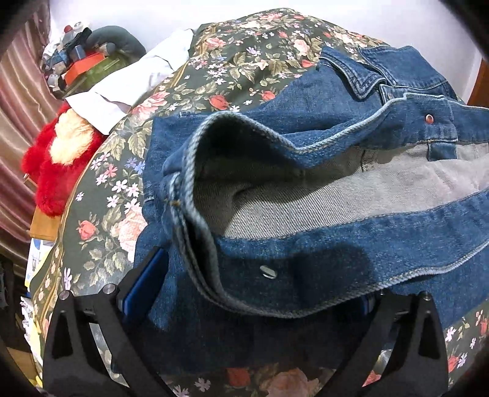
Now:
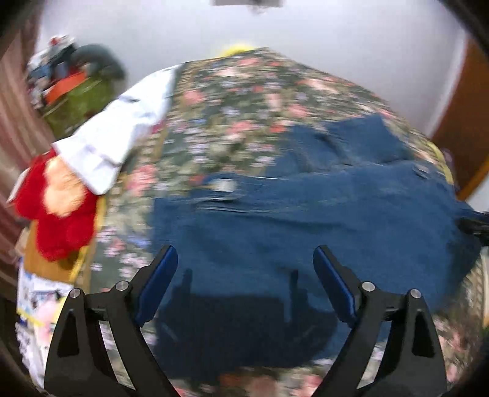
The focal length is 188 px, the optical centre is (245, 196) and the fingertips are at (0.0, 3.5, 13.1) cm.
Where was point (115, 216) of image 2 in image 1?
[112, 142]
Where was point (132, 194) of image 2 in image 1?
[137, 118]
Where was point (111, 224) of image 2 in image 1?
[106, 150]
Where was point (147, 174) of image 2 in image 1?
[157, 99]
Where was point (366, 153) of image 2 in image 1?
[405, 75]
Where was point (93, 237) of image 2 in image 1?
[85, 167]
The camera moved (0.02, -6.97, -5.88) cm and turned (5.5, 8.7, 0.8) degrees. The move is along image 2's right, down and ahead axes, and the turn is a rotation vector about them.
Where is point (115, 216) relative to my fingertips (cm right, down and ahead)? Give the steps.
In image 1: (112, 142)
Lens distortion: too large to triangulate
Depth ~ 20.6 cm
Right of the camera ~ -17.3 cm
Down from the camera ~ 2.7 cm
From the fingertips = (right, down, depth) - fingertips = (-17.3, 2.7, 20.6) - (0.0, 3.5, 13.1) = (-17.3, -0.8, 7.5) cm
Between the fingers? no
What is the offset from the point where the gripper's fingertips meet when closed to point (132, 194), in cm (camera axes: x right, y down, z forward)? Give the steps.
In image 1: (137, 118)
Lens distortion: too large to triangulate
Depth ~ 22.7 cm
Right of the camera ~ -15.7 cm
Down from the camera ~ -0.3 cm
From the fingertips = (right, down, depth) - fingertips = (-15.7, -0.3, 22.7) - (0.0, 3.5, 13.1) = (-15.7, -3.8, 9.6) cm
Between the fingers? no
